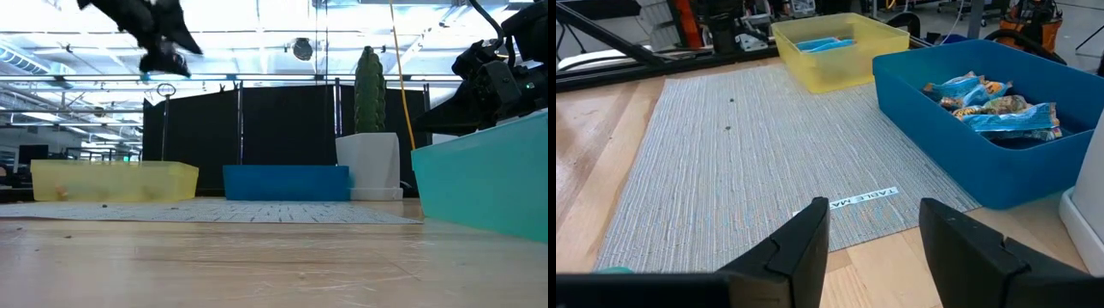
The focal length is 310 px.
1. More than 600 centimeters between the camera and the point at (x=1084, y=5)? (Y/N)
N
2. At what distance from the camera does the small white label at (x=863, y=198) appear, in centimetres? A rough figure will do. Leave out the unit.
29
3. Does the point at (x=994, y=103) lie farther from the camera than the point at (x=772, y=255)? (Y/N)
Y
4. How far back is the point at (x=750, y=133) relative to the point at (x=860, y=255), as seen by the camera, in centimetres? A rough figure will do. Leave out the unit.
18
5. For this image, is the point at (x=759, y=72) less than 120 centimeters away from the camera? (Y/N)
Y
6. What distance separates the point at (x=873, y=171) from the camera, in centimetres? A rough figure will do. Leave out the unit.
32
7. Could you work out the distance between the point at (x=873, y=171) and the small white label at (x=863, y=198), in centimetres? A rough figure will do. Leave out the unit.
4
